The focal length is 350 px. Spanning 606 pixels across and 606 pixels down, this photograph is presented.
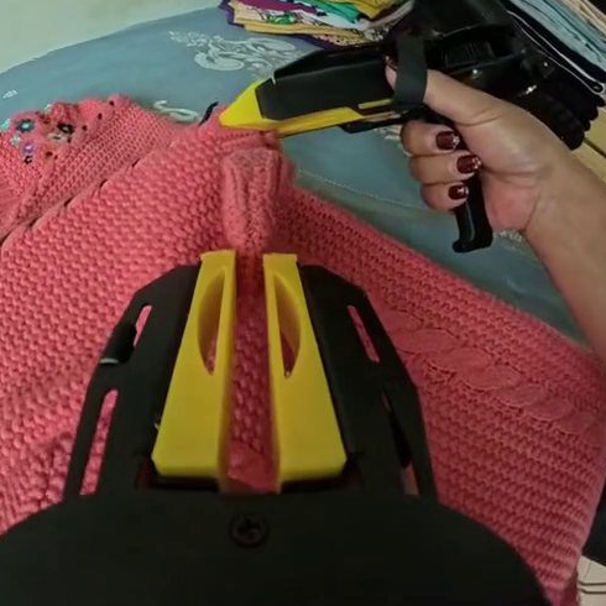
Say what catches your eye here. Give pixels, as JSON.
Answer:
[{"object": "pink sweater", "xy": [24, 356]}]

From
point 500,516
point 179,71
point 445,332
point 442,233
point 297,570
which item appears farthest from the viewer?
point 179,71

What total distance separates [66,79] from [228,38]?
0.36 meters

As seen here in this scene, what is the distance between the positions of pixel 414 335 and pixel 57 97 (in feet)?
1.90

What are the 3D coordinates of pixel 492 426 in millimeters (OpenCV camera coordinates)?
(136, 88, 224)

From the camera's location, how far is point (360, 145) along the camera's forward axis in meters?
0.42

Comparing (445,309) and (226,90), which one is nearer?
(445,309)

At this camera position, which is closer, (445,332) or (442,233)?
(445,332)

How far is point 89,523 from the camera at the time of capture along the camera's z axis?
4.5cm

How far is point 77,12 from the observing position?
471 mm

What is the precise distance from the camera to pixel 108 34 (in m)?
0.56

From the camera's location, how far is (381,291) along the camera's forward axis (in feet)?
0.88

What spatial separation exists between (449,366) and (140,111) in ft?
1.34

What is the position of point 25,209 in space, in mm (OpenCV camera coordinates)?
(-234, -75, 226)

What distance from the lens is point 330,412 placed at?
0.251ft

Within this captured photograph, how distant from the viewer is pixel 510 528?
0.598ft

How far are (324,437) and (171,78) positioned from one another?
583 millimetres

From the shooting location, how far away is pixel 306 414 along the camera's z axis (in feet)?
0.25
